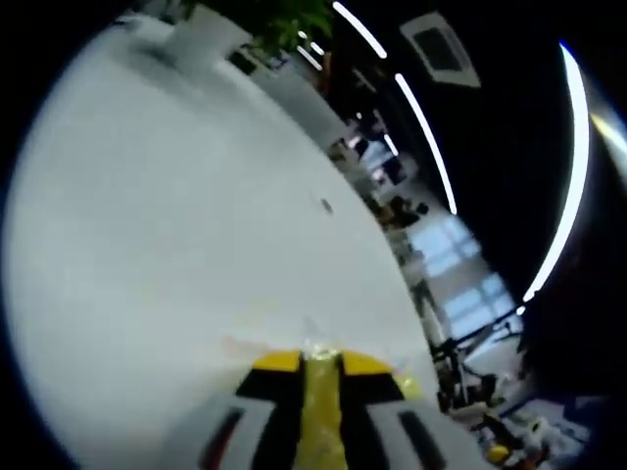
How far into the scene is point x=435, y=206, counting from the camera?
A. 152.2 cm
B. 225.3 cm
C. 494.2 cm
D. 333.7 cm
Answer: C. 494.2 cm
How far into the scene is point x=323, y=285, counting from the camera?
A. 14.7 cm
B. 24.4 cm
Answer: B. 24.4 cm
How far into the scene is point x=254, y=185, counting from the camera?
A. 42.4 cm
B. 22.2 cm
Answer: B. 22.2 cm
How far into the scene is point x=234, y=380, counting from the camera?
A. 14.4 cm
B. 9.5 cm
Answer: B. 9.5 cm
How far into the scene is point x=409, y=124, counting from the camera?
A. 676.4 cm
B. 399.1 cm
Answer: B. 399.1 cm
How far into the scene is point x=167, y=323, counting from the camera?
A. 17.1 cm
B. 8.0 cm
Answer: B. 8.0 cm
